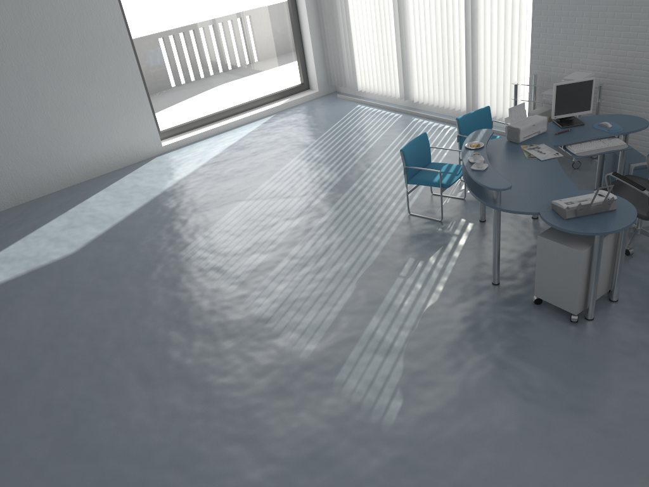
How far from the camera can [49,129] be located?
7.53 metres

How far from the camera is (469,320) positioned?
13.9 ft

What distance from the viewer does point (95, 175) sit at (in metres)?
8.10

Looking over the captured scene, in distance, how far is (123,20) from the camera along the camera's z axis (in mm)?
7635

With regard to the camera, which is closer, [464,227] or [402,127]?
[464,227]

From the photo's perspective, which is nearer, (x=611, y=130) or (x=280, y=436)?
(x=280, y=436)

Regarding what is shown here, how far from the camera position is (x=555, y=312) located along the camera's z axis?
4.19 metres

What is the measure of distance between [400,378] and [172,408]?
1595 mm

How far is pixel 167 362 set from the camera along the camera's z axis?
4.34 metres

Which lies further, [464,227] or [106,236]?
[106,236]

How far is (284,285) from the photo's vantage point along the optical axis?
5021mm

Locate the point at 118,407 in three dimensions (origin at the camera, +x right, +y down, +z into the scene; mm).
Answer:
(-1460, 1163, 3991)

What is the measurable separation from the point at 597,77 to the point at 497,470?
4.60 meters

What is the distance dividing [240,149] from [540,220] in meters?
4.53

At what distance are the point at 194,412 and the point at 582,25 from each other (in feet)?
17.6

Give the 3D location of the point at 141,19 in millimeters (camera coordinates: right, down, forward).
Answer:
(-2637, -3220, 8077)

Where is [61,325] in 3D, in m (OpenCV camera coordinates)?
(-2.33, 0.73, 4.98)

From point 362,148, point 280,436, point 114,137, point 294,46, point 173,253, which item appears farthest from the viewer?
point 294,46

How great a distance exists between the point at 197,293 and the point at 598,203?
3357 mm

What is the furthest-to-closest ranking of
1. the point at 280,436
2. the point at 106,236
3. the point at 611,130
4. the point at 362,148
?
the point at 362,148
the point at 106,236
the point at 611,130
the point at 280,436

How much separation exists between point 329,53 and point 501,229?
554cm

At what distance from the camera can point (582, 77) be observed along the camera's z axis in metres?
5.82

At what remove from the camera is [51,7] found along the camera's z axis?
7.08 metres
